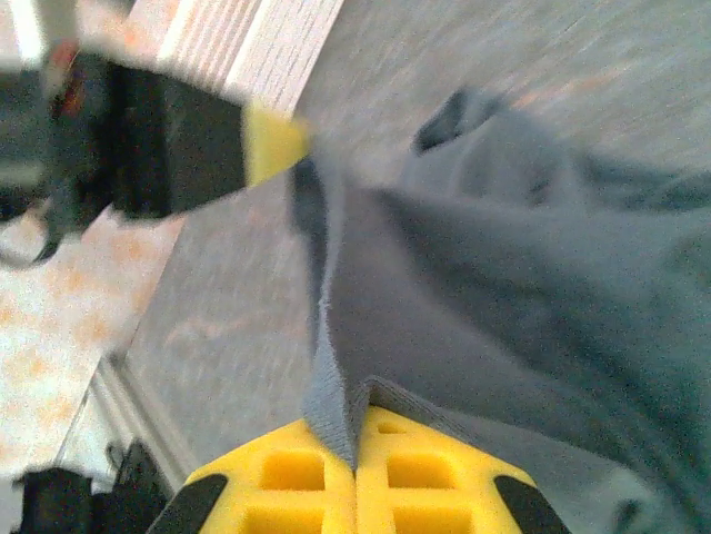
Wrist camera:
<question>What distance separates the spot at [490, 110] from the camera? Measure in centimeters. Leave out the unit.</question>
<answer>32.8</answer>
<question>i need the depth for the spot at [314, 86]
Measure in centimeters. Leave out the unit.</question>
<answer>52.0</answer>
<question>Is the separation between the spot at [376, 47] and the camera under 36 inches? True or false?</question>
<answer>true</answer>
